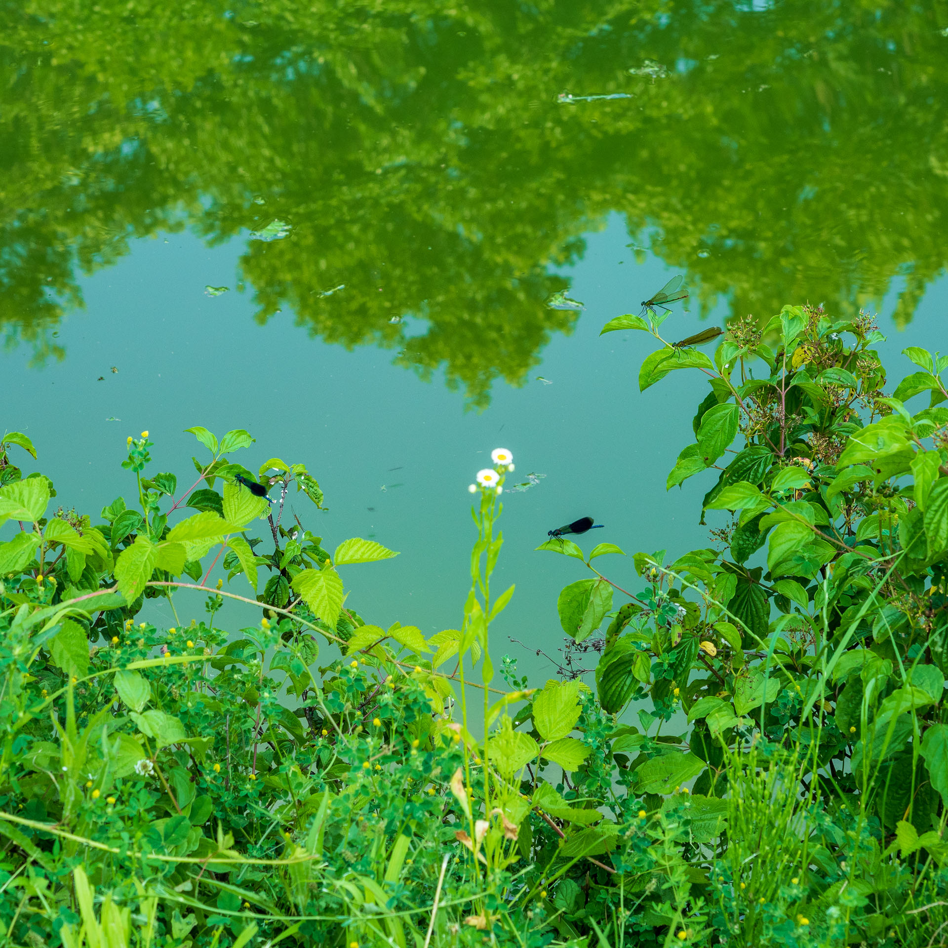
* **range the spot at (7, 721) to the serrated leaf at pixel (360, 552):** 29.2 centimetres
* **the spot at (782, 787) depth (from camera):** 90.1 centimetres
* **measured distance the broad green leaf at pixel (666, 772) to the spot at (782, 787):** 9.8 centimetres
